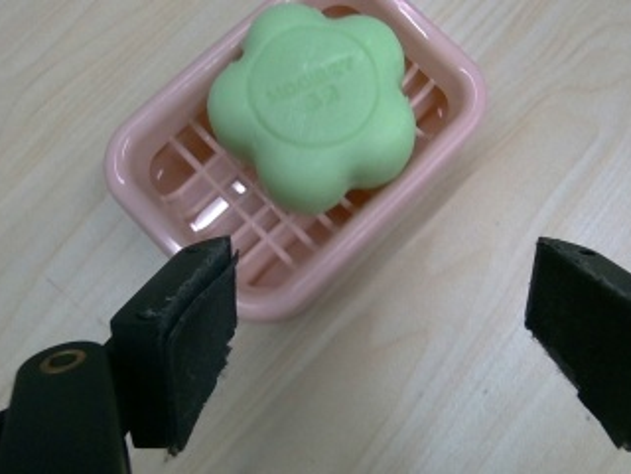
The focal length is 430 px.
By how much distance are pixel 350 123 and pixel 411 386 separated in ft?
0.333

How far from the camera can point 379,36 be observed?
130 millimetres

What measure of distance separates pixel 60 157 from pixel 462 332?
176mm

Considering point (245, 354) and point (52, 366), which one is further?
point (245, 354)

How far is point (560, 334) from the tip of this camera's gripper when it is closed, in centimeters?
4.5

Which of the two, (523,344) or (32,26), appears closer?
(523,344)

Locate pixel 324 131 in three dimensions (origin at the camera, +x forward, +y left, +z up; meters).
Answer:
(0.124, -0.003, 0.031)

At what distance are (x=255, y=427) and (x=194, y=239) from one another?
2.91 inches

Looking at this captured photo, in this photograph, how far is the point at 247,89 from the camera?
127 millimetres

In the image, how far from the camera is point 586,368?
0.250 feet

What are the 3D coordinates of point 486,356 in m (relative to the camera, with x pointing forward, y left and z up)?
(0.163, -0.067, -0.047)

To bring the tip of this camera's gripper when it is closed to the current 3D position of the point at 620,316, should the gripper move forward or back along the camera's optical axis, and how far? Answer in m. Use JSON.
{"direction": "back", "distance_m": 0.044}

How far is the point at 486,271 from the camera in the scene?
0.168 m

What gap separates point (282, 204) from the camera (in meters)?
0.133

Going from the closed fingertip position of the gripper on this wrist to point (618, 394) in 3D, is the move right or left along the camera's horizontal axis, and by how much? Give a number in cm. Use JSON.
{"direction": "right", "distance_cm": 3.4}

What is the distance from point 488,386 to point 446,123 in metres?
0.101

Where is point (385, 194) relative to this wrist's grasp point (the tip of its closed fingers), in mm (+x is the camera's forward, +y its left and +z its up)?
(30, -6, 22)

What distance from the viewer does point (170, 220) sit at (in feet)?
0.477

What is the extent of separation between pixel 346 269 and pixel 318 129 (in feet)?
0.211

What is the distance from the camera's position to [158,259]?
0.172 metres

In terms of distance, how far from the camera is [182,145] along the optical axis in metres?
0.160

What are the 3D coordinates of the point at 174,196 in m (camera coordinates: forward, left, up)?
(0.159, 0.051, 0.015)

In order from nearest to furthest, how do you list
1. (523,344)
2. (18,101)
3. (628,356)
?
(628,356) → (523,344) → (18,101)

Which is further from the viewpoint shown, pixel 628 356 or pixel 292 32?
pixel 292 32

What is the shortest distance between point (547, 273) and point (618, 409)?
0.095 feet

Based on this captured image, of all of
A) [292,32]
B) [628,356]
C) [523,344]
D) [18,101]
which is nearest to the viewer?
[628,356]

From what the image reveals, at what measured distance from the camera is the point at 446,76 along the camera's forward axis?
0.155m
